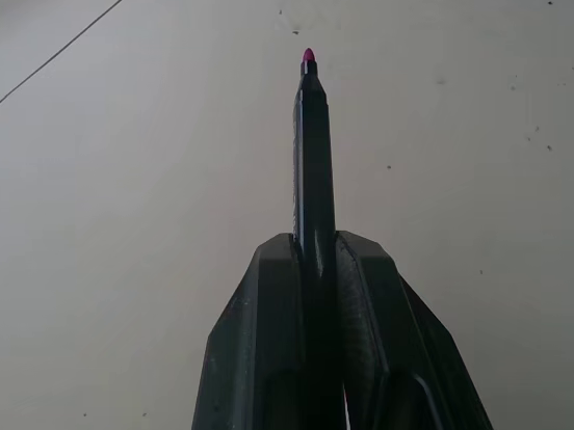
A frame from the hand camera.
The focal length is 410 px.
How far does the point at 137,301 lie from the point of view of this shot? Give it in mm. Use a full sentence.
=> The depth of the point at 137,301 is 132mm.
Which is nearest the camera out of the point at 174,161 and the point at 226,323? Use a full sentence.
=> Out of the point at 174,161 and the point at 226,323, closest to the camera is the point at 226,323.
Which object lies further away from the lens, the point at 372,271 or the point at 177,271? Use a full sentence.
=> Of the point at 372,271 and the point at 177,271, the more distant from the viewpoint is the point at 177,271.
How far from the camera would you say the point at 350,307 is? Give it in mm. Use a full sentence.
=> Judging by eye, the point at 350,307 is 73mm from the camera.
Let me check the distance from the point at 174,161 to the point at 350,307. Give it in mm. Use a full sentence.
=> The segment joining the point at 174,161 and the point at 350,307 has a length of 111mm.
